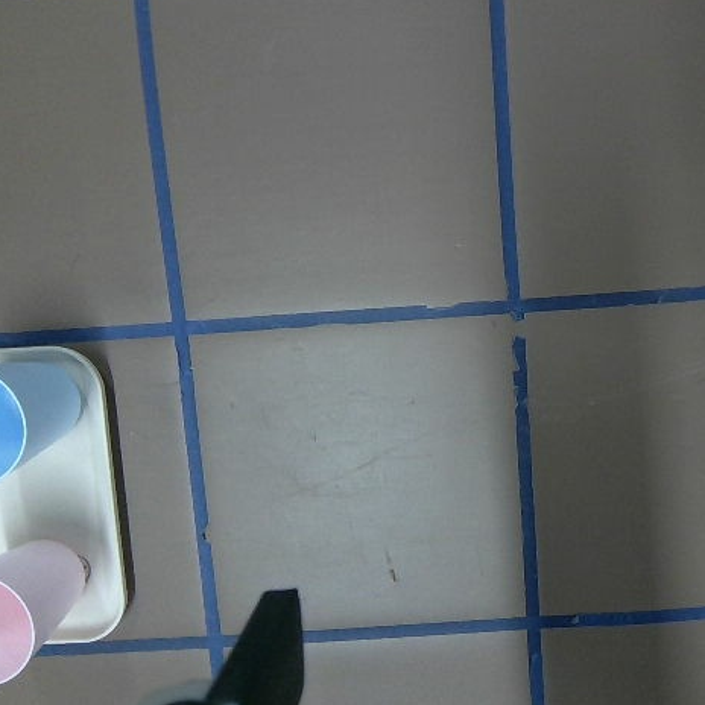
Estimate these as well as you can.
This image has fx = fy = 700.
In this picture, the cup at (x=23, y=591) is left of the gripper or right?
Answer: Left.
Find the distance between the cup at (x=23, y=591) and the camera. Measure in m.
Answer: 0.448 m.
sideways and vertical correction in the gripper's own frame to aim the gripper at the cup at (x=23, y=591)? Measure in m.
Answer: Left by 0.292 m; down by 0.130 m.
